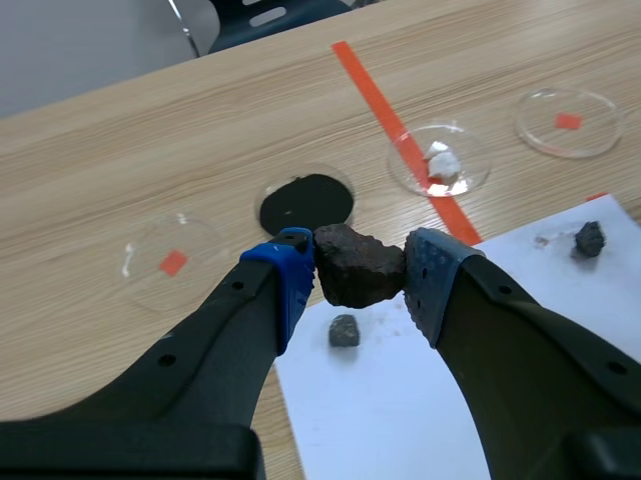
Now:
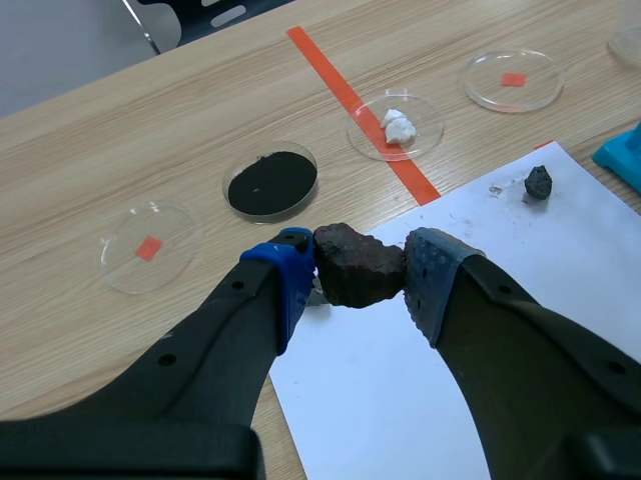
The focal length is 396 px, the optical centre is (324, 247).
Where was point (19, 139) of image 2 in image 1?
[53, 131]
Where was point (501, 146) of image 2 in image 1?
[550, 193]
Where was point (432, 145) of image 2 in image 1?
[476, 184]
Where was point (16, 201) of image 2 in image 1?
[44, 196]
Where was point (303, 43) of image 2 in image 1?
[348, 59]
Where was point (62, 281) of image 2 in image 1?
[83, 287]
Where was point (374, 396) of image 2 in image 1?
[397, 454]
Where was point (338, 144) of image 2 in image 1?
[377, 172]
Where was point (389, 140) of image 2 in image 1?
[431, 174]
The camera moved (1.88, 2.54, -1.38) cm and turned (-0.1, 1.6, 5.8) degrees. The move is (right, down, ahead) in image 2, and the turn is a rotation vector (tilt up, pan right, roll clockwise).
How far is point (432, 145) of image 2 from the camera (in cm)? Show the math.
Match in image 1: (476, 184)
Lens distortion: small
Corrected for the turn = (476, 184) rotated by (0.1, -1.6, -5.8) degrees = (456, 170)
Shift in y = 170 − 145 = 25 px
Pixels from centre = 170 − 247 = -77 px
Depth = (focal length × move down − pixels from centre × move ahead) / shift = (396 × 2.54 − (-77) × (-1.38)) / 25 = (1005.84 − 106.26) / 25 = 899.58 / 25 = 36.0 cm
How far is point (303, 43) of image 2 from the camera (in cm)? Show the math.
Match in image 1: (348, 59)
Lens distortion: small
Corrected for the turn = (348, 59) rotated by (0.1, -1.6, -5.8) degrees = (318, 57)
Shift in x = 318 − 303 = 15 px
Pixels from centre = 318 − 324 = -6 px
Depth = (focal length × move right − pixels from centre × move ahead) / shift = (396 × 1.88 − (-6) × (-1.38)) / 15 = (744.48 − 8.28) / 15 = 736.2 / 15 = 49.1 cm
